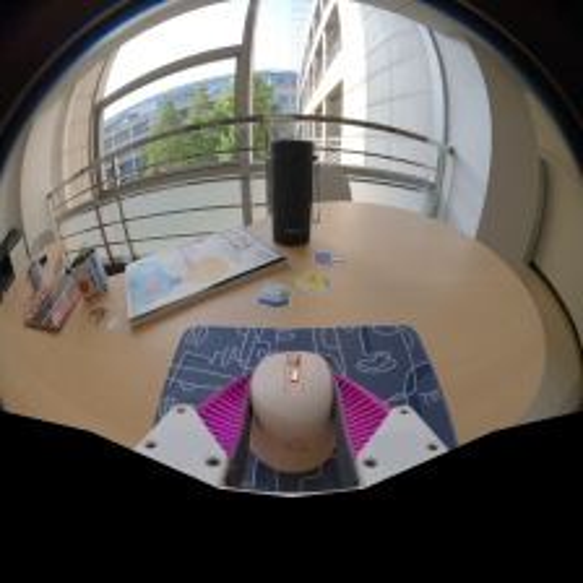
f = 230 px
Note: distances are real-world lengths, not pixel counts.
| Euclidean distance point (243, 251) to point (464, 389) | 42.8cm |
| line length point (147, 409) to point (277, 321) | 19.9cm |
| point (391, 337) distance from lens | 27.0cm |
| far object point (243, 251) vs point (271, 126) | point (271, 126) |
